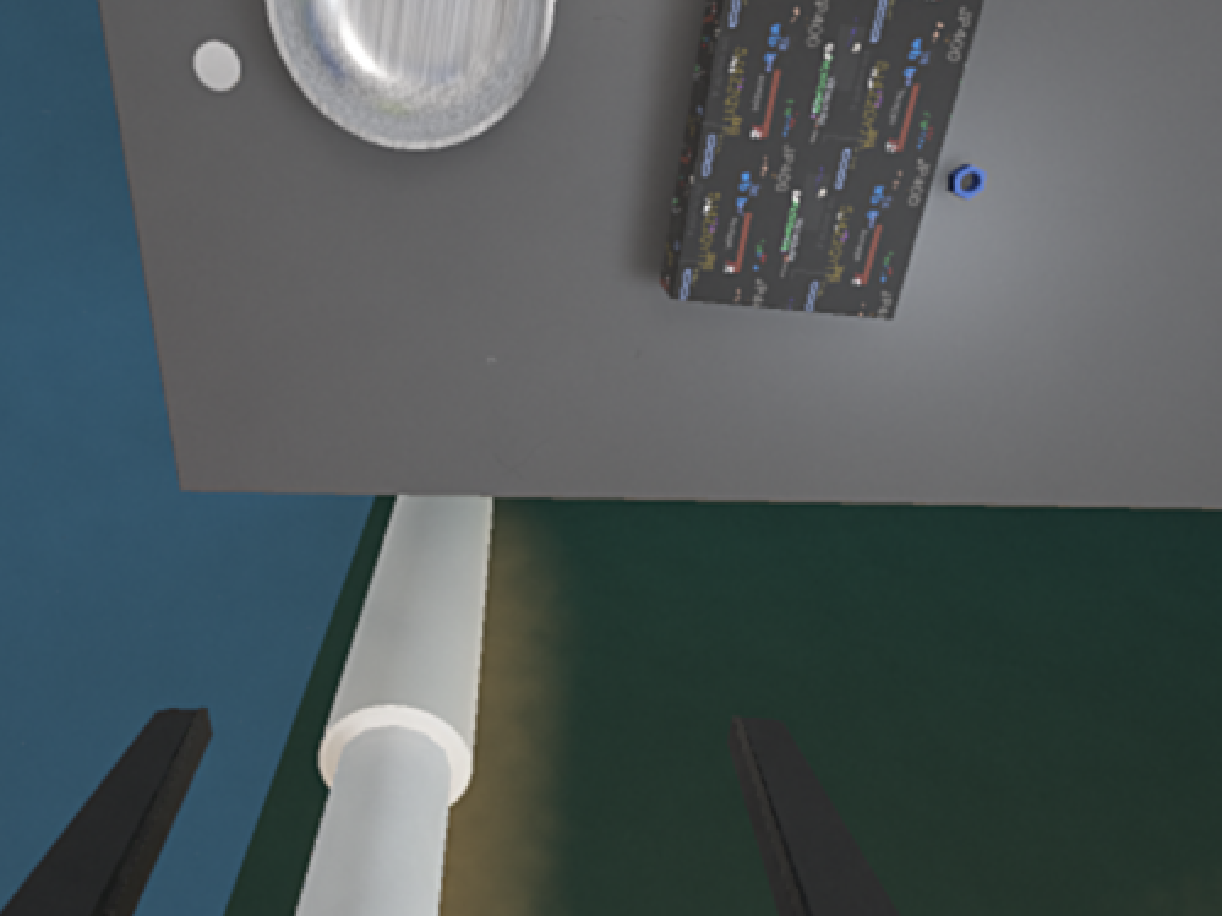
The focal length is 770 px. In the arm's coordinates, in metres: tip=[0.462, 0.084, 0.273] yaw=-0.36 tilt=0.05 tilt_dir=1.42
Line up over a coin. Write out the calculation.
Coin: at (219, 64)
Spot straight below the gripper: (507, 288)
Gap right in the picture ≈ -0.125 m
Gap up in the picture ≈ 0.095 m
Picture right, in the arm's axes = (cos(yaw), sin(yaw)) = (cos(-0.36), sin(-0.36)) = (0.936, -0.352)
Picture up, in the arm's axes = (-sin(yaw), cos(yaw)) = (0.352, 0.936)
Move = gap right · picture right + gap up · picture up = -0.125 · (0.936, -0.352) + 0.095 · (0.352, 0.936) = (-0.084, 0.133) m
New position = tip + move = (0.462, 0.084) + (-0.084, 0.133) = (0.378, 0.217) m
Distance to move = √((-0.084)² + 0.133²) = 0.157 m
Lined up before moving (within 0.02 m)? 0.157 ≥ 0.02, so no
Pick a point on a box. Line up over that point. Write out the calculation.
Box: at (831, 57)
Spot straight below the gripper: (507, 288)
Gap right in the picture ≈ 0.125 m
Gap up in the picture ≈ 0.104 m
Picture right, in the arm's axes = (cos(yaw), sin(yaw)) = (cos(-0.36), sin(-0.36)) = (0.936, -0.352)
Picture up, in the arm's axes = (-sin(yaw), cos(yaw)) = (0.352, 0.936)
Move = gap right · picture right + gap up · picture up = 0.125 · (0.936, -0.352) + 0.104 · (0.352, 0.936) = (0.154, 0.053) m
New position = tip + move = (0.462, 0.084) + (0.154, 0.053) = (0.616, 0.137) m
Distance to move = √(0.154² + 0.053²) = 0.163 m
Lined up before moving (within 0.02 m)? 0.163 ≥ 0.02, so no
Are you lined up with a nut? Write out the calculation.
Nut: at (973, 187)
Spot straight below the gripper: (507, 288)
Gap right in the picture ≈ 0.206 m
Gap up in the picture ≈ 0.053 m
Picture right, in the arm's axes = (cos(yaw), sin(yaw)) = (cos(-0.36), sin(-0.36)) = (0.936, -0.352)
Picture up, in the arm's axes = (-sin(yaw), cos(yaw)) = (0.352, 0.936)
Move = gap right · picture right + gap up · picture up = 0.206 · (0.936, -0.352) + 0.053 · (0.352, 0.936) = (0.211, -0.023) m
New position = tip + move = (0.462, 0.084) + (0.211, -0.023) = (0.673, 0.061) m
Distance to move = √(0.211² + (-0.023)²) = 0.212 m
Lined up (within 0.02 m)? 0.212 ≥ 0.02, so no
